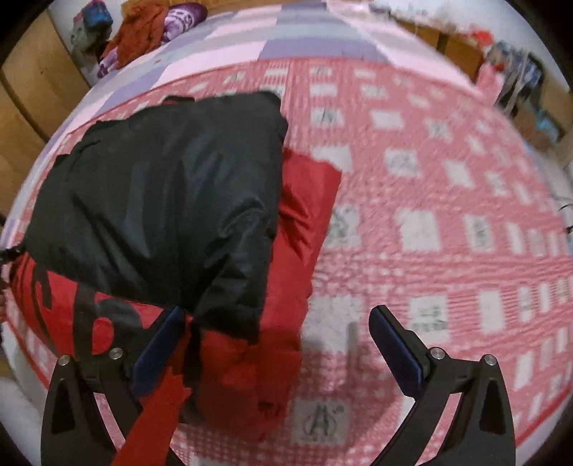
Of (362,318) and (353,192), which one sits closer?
(362,318)

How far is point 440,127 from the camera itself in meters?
0.215

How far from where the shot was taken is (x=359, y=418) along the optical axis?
0.383 ft

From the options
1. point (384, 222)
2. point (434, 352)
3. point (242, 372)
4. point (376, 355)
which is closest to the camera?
point (434, 352)

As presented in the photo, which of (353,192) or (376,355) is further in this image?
(353,192)

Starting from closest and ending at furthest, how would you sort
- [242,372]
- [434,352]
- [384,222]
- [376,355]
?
1. [434,352]
2. [242,372]
3. [376,355]
4. [384,222]

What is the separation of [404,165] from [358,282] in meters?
0.139

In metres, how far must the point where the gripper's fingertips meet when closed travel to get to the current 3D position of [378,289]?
0.078

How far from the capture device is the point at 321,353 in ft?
0.464

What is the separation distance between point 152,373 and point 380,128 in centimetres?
29.8

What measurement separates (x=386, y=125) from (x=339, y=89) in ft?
0.332

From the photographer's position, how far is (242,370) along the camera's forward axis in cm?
10.3

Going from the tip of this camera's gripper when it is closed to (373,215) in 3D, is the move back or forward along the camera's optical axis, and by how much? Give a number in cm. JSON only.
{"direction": "forward", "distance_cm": 5.1}

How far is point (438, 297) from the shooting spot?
14.4cm

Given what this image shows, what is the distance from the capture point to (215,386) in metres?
0.097

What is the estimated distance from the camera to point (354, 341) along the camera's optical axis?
0.464ft

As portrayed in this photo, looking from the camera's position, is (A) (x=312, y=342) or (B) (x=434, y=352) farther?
(A) (x=312, y=342)

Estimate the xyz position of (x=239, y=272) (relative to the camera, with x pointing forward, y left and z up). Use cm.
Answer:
(10.9, 2.1, -1.5)

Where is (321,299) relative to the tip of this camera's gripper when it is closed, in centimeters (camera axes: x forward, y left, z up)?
(2.9, -2.9, -0.7)

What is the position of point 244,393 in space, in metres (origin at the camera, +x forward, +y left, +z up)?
(0.099, 0.020, -0.083)

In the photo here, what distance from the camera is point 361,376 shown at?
0.429 ft

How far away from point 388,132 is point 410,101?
11.2cm

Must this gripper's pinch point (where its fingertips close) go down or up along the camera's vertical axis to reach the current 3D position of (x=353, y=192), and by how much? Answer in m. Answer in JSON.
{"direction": "up", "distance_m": 0.082}

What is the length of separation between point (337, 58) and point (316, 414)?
0.543m

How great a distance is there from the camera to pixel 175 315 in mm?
95

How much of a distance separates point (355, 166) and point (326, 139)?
0.160 feet

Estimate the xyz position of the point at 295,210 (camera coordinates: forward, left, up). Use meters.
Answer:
(0.158, -0.011, 0.023)
